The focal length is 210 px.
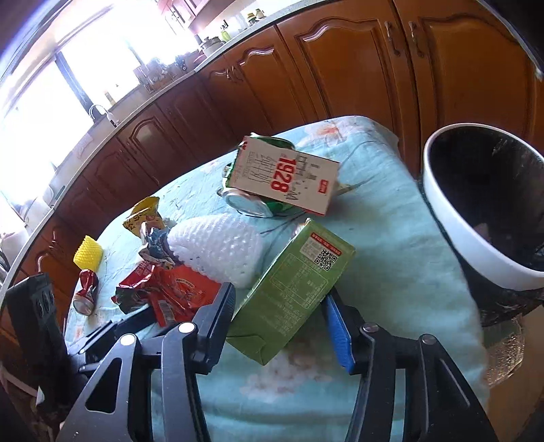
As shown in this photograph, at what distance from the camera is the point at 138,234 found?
9.45 inches

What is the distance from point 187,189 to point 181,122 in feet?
3.971

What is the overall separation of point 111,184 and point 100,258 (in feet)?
3.411

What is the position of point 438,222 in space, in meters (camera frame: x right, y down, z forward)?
(0.129, -0.009, 0.130)

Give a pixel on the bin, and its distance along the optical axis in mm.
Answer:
(452,218), 109 mm

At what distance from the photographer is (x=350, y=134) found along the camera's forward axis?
0.813 feet

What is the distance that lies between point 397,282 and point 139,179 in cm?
156.0

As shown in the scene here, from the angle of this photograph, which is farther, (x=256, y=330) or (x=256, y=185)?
(x=256, y=185)

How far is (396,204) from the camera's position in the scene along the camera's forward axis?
156mm

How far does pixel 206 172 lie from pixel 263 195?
0.249 meters

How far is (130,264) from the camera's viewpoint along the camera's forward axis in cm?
30.6

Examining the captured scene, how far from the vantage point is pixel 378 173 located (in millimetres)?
186

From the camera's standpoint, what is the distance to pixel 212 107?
1.297m

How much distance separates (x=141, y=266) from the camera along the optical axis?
20.1cm

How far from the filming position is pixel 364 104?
0.586 metres

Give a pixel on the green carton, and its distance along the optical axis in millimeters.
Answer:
(299, 289), 109 millimeters

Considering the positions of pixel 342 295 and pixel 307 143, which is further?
pixel 307 143

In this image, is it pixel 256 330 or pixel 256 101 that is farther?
pixel 256 101

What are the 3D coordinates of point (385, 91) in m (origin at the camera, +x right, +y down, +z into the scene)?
(0.345, -0.449, 0.486)
